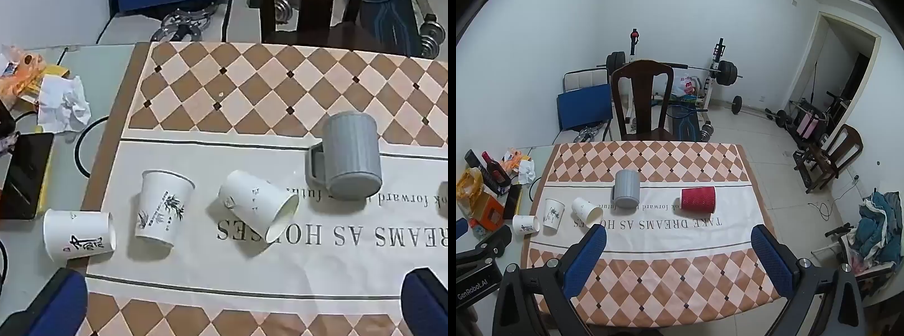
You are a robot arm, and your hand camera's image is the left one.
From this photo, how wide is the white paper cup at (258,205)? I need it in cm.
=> 5.9 cm.
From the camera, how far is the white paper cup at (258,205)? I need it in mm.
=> 463 mm.
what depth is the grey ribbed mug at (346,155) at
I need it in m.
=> 0.484 m.
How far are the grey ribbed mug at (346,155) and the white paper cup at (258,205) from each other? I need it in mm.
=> 133 mm.
